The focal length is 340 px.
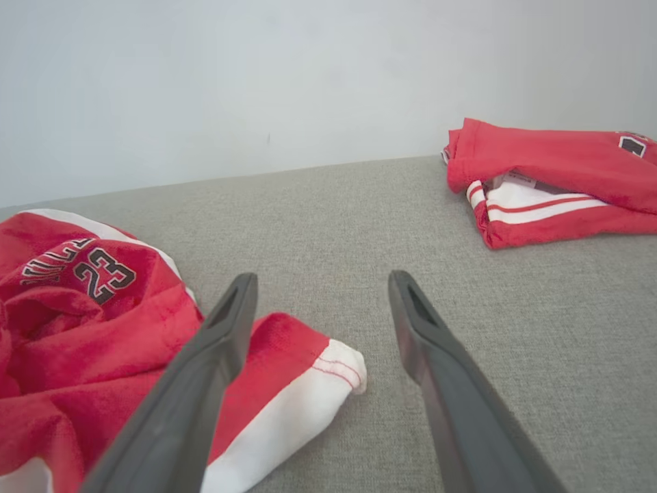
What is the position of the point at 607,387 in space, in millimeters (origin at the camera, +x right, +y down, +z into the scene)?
(135, 68, 151)

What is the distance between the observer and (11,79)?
0.560m

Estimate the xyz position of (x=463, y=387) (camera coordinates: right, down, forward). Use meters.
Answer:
(0.028, 0.030, 0.067)

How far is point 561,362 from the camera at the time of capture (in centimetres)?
16.4

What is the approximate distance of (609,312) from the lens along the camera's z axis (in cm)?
18.4

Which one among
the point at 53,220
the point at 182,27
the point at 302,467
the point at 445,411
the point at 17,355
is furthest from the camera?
the point at 182,27

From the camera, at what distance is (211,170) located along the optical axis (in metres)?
0.618

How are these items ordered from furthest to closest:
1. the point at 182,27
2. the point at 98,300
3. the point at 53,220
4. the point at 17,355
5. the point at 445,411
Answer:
the point at 182,27
the point at 53,220
the point at 98,300
the point at 17,355
the point at 445,411

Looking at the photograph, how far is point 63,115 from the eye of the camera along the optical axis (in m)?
0.585

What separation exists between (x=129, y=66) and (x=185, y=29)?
11.3cm

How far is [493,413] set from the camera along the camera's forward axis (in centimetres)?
6.0

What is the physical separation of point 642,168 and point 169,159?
64.7cm

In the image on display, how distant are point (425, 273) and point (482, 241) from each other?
56mm

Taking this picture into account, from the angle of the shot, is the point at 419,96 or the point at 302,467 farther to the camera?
the point at 419,96

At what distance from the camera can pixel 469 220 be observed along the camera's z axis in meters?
0.271

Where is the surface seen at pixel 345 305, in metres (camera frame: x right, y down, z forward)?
(0.011, 0.038, 0.213)

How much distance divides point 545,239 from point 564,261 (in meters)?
0.021

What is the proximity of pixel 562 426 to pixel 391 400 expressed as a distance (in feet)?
0.253

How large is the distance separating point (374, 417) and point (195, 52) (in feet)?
1.860

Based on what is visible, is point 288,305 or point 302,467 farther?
point 288,305

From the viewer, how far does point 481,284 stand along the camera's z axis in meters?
0.213

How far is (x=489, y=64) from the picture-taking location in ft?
1.635
